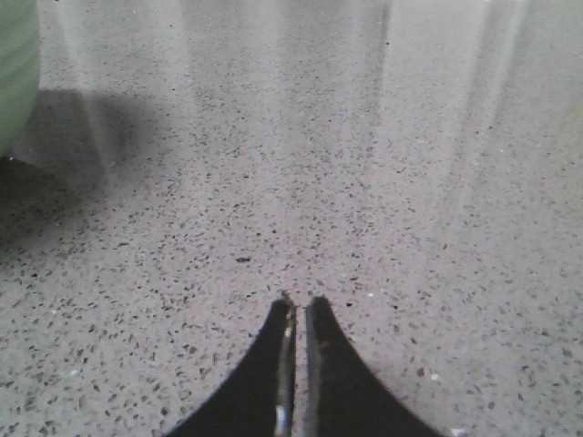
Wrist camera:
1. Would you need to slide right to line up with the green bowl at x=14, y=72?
Nope
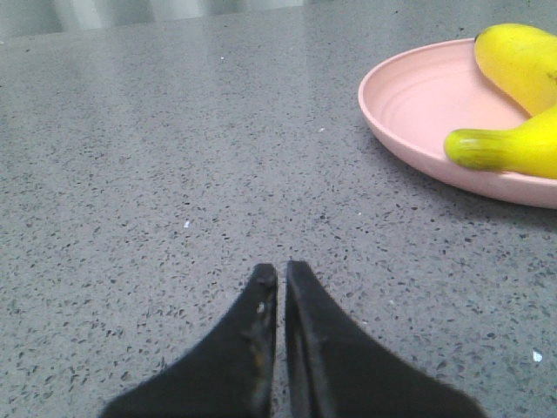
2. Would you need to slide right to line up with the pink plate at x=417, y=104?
Yep
